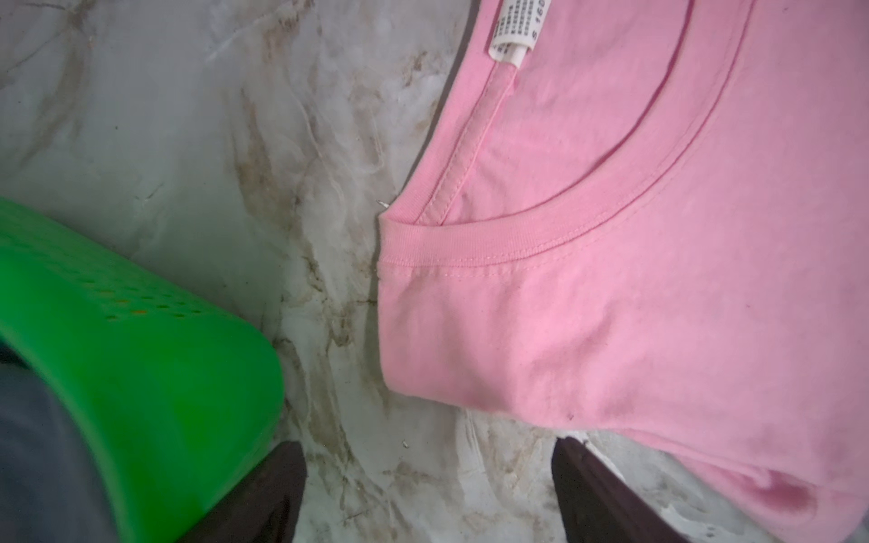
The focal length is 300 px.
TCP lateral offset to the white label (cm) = right by 3.4
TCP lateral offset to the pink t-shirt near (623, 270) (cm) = right by 7.6
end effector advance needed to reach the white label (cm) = 8.5
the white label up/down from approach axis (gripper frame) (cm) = up by 11.2
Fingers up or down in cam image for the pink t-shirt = up
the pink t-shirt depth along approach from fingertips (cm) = 4.6
